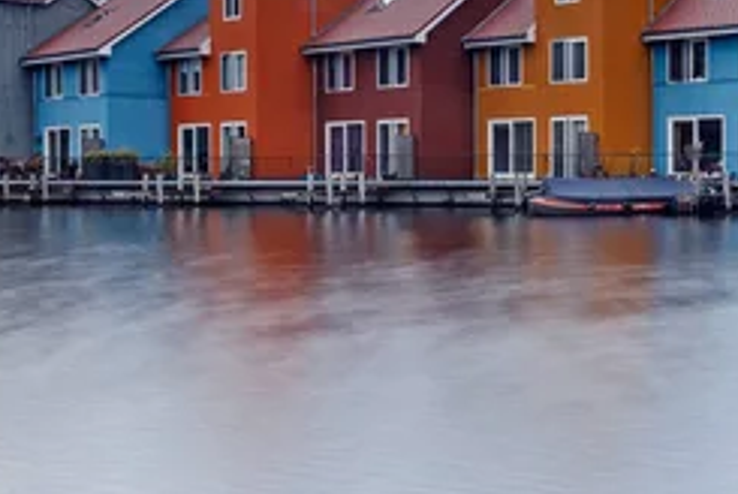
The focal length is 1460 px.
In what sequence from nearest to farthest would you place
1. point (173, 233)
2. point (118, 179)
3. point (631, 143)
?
point (173, 233), point (631, 143), point (118, 179)

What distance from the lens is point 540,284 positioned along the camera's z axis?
2394 centimetres

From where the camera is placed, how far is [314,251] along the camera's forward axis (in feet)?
106

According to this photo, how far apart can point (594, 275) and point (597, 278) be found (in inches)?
23.4

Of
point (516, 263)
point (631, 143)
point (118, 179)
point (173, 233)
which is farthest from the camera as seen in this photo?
point (118, 179)

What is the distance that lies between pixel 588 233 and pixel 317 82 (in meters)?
23.7

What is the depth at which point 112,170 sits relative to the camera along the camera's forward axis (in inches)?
2395

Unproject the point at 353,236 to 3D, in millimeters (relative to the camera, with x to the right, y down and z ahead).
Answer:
(-380, -272, 37568)

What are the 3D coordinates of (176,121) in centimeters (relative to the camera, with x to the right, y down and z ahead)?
(-830, -541, 6340)

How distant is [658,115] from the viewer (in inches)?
2012

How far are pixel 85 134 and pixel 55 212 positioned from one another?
40.0ft

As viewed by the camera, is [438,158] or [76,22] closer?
[438,158]

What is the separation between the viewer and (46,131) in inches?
2669

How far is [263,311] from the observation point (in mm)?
20626

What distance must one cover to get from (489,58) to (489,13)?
7.86ft

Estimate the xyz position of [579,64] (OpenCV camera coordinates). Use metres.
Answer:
(7.37, -6.37, 50.40)

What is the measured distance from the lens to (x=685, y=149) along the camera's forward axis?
49460mm

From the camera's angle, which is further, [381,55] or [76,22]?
[76,22]

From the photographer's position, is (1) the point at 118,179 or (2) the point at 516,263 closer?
(2) the point at 516,263

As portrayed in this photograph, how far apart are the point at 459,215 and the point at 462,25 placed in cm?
1045

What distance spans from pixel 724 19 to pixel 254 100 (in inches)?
756

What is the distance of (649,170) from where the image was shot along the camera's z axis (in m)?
50.3

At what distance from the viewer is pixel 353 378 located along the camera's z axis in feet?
48.3
